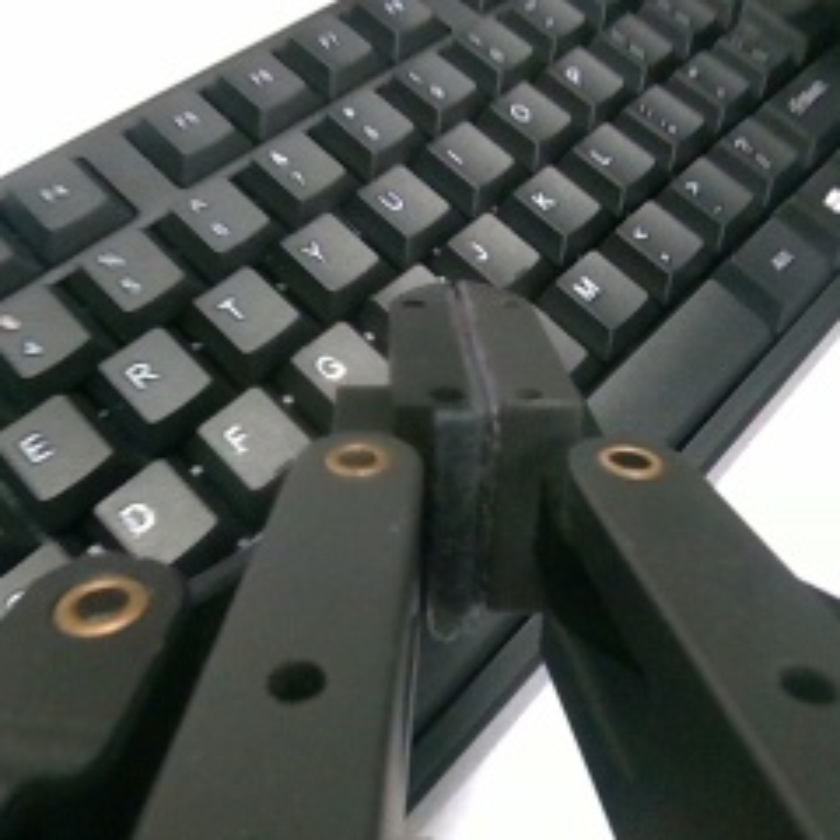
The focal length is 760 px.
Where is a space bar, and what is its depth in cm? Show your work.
Pixel: (684, 369)
Endpoints: (649, 342), (713, 407)
Size in pixels = sqrt((713 - 649)^2 + (407 - 342)^2) = 91 px
Actual size: about 1.6 cm
Depth = focal length * actual size / size in pixels = 760 * 1.6 / 91 = 13.4 cm
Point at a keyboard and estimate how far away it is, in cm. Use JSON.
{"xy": [36, 390], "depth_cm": 11.9}
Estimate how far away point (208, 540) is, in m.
0.111
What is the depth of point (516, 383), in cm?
8.6
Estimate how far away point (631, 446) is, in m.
0.080
